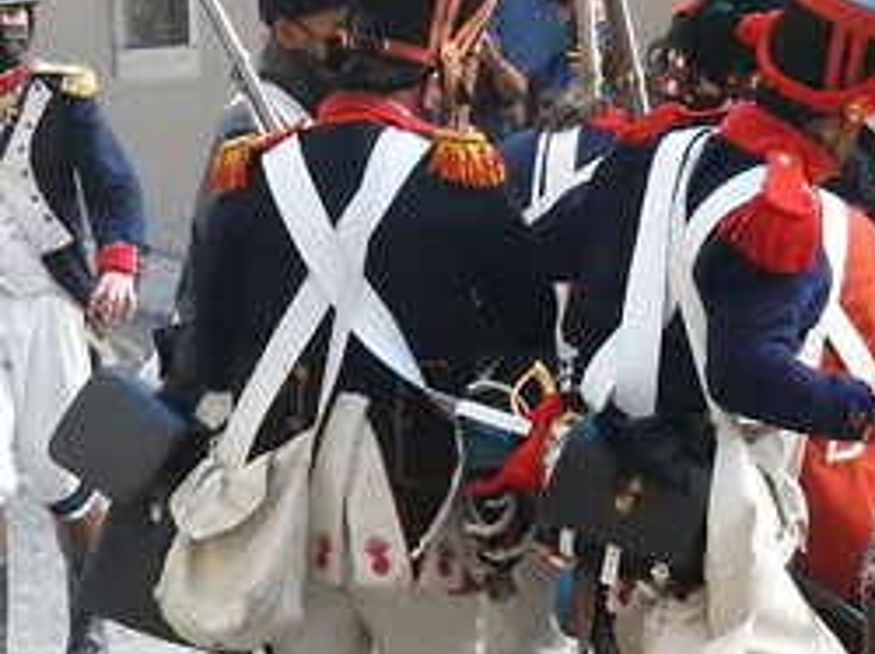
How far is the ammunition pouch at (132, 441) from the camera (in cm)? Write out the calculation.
Edges: (80, 388), (191, 463)
Actual span: about 23.7 cm
Apparent span = sqrt((191 - 80)^2 + (463 - 388)^2) = 134 px
Focal length: about 6960 px
Depth = focal length * actual span / apparent span = 6960 * 23.7 / 134 = 1231.0 cm
